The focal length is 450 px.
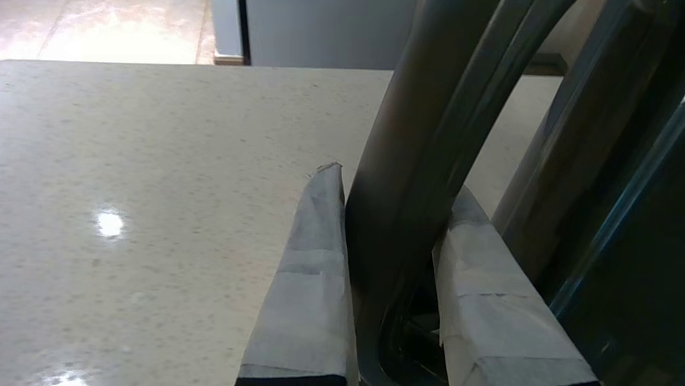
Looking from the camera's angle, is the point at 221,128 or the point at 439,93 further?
the point at 221,128

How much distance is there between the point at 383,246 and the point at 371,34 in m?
1.816

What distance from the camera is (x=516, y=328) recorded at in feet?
0.268

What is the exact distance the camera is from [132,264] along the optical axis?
0.321 meters

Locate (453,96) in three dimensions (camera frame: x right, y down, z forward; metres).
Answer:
(0.022, -0.020, 0.090)

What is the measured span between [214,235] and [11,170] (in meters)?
0.176

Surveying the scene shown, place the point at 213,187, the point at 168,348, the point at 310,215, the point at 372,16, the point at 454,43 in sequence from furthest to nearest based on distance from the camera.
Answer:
the point at 372,16 > the point at 213,187 > the point at 168,348 > the point at 310,215 > the point at 454,43

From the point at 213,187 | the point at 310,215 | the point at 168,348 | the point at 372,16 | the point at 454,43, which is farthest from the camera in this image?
the point at 372,16

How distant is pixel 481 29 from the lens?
0.085 m

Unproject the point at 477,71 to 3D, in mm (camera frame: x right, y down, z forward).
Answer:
(26, -24, 88)

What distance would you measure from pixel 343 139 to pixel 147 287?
0.701ft

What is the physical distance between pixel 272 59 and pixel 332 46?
251 mm

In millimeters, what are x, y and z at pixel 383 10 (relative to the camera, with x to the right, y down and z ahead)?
(157, -700, 1728)

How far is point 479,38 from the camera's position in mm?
85

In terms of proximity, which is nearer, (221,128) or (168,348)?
(168,348)

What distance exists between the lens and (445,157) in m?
0.096

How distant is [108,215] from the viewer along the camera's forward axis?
0.344 meters

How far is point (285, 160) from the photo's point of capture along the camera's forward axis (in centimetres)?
40.2

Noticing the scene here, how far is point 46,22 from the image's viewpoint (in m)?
2.148

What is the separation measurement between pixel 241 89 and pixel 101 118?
0.132 metres

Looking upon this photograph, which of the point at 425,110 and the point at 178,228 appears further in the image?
the point at 178,228

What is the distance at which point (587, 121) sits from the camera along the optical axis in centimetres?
12.1

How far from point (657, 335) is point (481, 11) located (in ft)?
0.364
